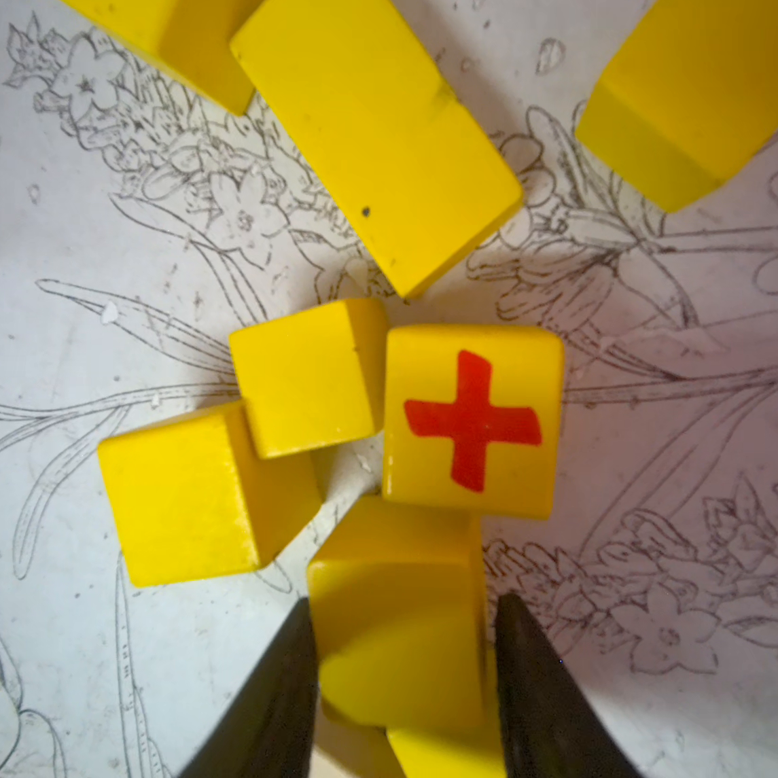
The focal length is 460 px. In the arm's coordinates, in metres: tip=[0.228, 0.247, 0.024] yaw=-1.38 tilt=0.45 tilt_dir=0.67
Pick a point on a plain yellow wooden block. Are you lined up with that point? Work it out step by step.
Plain yellow wooden block: at (393, 569)
Spot straight below the gripper: (407, 625)
Error right in the image ~ 0.000 m
Error up in the image ~ 0.018 m
Image right, in the arm's axes = (cos(yaw), sin(yaw)) = (cos(-1.38), sin(-1.38)) = (0.190, -0.982)
Image up, in the arm's axes = (-sin(yaw), cos(yaw)) = (0.982, 0.190)
Move = error right * image right + error up * image up = 0.000 * (0.190, -0.982) + 0.018 * (0.982, 0.190) = (0.018, 0.003) m
Goal = tip + move = (0.228, 0.247) + (0.018, 0.003) = (0.246, 0.250) m
Length of the move = sqrt(0.018**2 + 0.003**2) = 0.018 m
Lined up (within 0.02 m)? 0.018 < 0.02, so yes
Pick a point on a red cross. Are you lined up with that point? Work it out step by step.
Red cross: at (472, 418)
Spot straight below the gripper: (407, 625)
Error right in the image ~ 0.013 m
Error up in the image ~ 0.043 m
Image right, in the arm's axes = (cos(yaw), sin(yaw)) = (cos(-1.38), sin(-1.38)) = (0.190, -0.982)
Image up, in the arm's axes = (-sin(yaw), cos(yaw)) = (0.982, 0.190)
Move = error right * image right + error up * image up = 0.013 * (0.190, -0.982) + 0.043 * (0.982, 0.190) = (0.045, -0.005) m
Goal = tip + move = (0.228, 0.247) + (0.045, -0.005) = (0.273, 0.242) m
Length of the move = sqrt(0.045**2 + (-0.005)**2) = 0.045 m
Lined up (within 0.02 m)? 0.045 >= 0.02, so no
